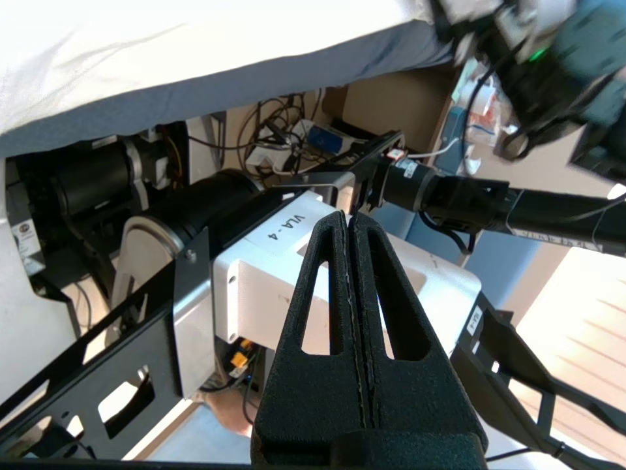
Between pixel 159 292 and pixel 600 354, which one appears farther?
pixel 600 354

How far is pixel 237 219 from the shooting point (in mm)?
506

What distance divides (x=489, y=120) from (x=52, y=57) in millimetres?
1446

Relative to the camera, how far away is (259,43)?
0.917 feet

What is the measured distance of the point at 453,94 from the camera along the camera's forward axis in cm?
128.3

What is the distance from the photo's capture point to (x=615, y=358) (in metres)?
1.73

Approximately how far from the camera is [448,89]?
1.30 meters

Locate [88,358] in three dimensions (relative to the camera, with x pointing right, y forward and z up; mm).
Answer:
(-188, 352, -103)

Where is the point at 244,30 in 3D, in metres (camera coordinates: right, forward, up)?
(-0.041, 0.256, 0.122)

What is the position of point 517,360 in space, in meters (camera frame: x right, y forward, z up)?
(0.218, 0.456, -0.133)

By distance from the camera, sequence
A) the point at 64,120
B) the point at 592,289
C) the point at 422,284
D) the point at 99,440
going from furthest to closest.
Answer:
1. the point at 592,289
2. the point at 422,284
3. the point at 99,440
4. the point at 64,120

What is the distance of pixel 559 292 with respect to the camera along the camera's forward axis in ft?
5.70

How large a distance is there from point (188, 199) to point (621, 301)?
1.75m

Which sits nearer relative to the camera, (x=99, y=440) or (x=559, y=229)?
(x=99, y=440)

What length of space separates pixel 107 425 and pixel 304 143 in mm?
1339

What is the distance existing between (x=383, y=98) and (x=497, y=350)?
119.8 cm

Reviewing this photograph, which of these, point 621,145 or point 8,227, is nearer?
point 621,145

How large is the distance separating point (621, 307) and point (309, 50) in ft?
5.94

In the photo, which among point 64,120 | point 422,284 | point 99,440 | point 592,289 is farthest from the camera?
point 592,289

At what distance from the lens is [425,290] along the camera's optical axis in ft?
1.46

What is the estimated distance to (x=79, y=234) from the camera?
0.69 m

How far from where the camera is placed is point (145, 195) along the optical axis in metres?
0.78

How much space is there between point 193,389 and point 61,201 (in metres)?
0.39
